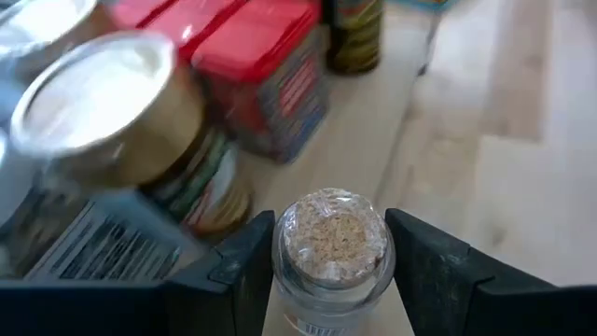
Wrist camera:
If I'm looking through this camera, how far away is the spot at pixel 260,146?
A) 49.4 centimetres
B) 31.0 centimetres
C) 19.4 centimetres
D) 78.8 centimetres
C
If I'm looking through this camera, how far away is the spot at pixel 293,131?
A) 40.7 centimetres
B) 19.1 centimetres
B
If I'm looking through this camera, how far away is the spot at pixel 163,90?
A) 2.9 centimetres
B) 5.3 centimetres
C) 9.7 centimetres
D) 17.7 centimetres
C
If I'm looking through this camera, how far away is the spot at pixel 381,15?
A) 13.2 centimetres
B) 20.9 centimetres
B
